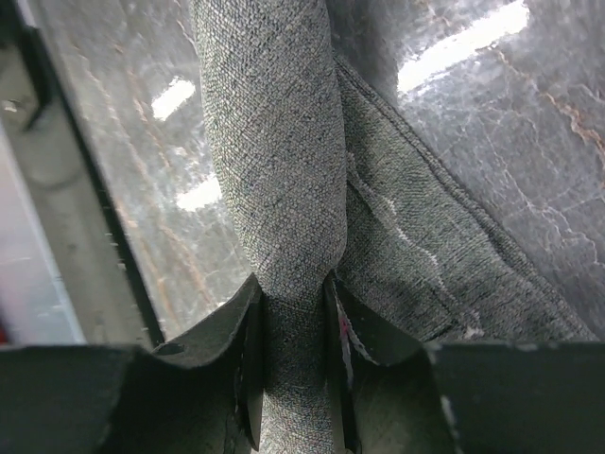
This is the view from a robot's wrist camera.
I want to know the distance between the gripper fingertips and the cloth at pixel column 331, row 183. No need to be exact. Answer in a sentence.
The gap from the gripper tips to the cloth at pixel column 331, row 183 is around 50 millimetres.
